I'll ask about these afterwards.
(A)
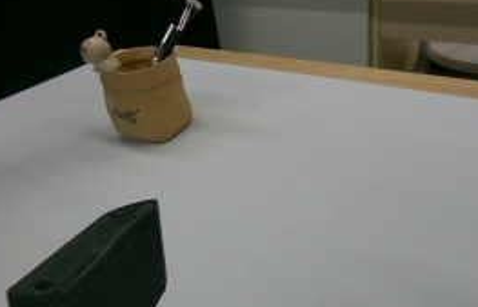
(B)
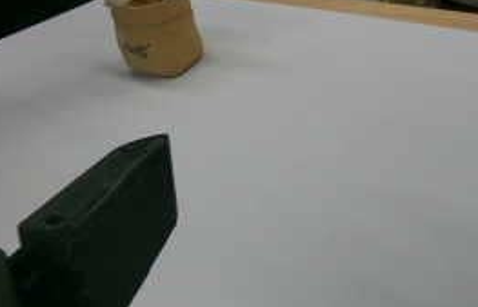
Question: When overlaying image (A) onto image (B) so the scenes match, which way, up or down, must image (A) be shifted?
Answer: up

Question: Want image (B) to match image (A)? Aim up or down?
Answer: up

